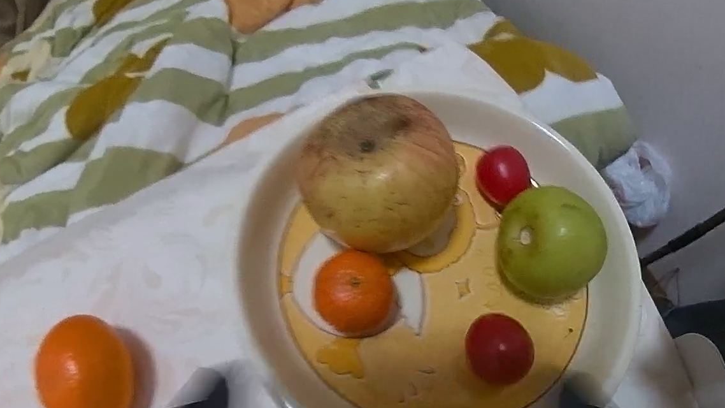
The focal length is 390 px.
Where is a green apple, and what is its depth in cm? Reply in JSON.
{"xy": [551, 240], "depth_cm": 16.0}
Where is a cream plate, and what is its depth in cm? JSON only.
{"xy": [615, 226], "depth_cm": 18.7}
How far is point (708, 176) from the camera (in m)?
0.501
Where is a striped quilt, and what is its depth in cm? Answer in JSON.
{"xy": [143, 81], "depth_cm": 41.4}
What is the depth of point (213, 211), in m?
0.205
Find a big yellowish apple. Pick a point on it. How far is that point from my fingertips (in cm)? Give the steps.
Where the fingertips would meet: at (395, 363), depth ≈ 13.1 cm
Big yellowish apple: at (375, 173), depth ≈ 14.6 cm
Ahead = object depth − fingertip depth = 14.6 − 13.1 = 1.5 cm
Right of the fingertips ≈ -0.7 cm
Down from the fingertips ≈ -6.8 cm
Straight-line distance = √(ahead² + right² + down²) = √(1.5² + (-0.7)² + (-6.8)²) = 7.0 cm
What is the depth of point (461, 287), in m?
0.194
